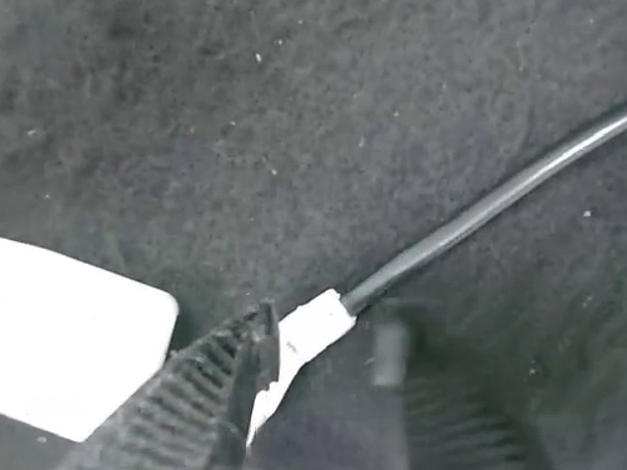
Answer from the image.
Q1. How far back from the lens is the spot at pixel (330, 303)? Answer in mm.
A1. 122 millimetres.

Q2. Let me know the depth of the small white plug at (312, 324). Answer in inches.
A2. The depth is 4.9 inches.

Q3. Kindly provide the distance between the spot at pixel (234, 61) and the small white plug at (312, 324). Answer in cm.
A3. Somewhere around 5.7 centimetres.

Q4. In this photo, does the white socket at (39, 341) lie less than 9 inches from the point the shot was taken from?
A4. Yes

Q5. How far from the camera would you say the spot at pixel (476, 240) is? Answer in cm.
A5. Maybe 11.6 centimetres.

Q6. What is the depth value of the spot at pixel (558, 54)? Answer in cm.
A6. Its depth is about 10.5 centimetres.

